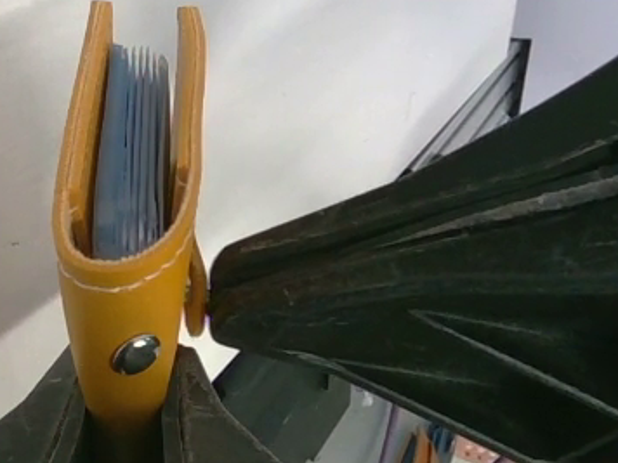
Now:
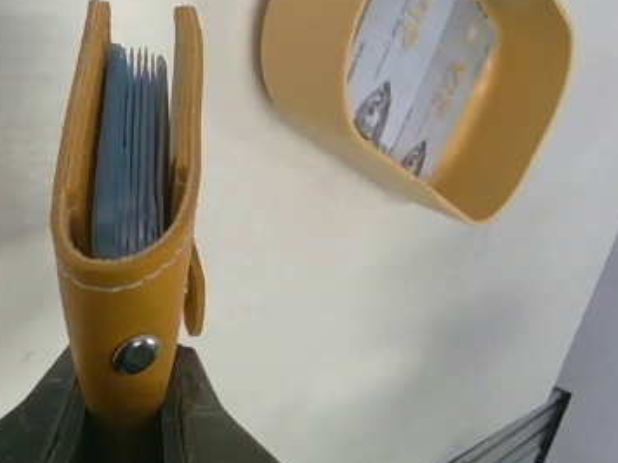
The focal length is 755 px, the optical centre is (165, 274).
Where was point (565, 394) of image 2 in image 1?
[524, 42]
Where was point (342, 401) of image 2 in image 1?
[250, 105]
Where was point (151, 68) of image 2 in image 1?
moved
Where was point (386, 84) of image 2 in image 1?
out of view
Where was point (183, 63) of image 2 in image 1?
moved
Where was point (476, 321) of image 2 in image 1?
out of view
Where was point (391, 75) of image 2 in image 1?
out of view
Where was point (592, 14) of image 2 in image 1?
out of view
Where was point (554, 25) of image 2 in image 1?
out of view
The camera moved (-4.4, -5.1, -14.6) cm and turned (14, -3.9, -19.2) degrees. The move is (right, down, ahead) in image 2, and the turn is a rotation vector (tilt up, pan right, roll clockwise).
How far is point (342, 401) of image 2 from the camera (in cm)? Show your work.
In image 1: (250, 105)
Lens distortion: small
Without the rotation = (250, 105) rotated by (-14, 3.9, 19.2) degrees = (320, 333)
Shift in y = 333 - 401 = -68 px
Pixels from centre = 333 - 274 = 59 px
Depth = (focal length · move down - pixels from centre · move ahead) / shift = (755 · (-5.1) - 59 · (-14.6)) / (-68) = (-3850.5 - (-861.4)) / (-68) = -2989.1 / (-68) = 44.0 cm
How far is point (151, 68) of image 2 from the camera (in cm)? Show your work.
In image 1: it moved, so can't triangulate
Depth by eye ≈ 12.0 cm
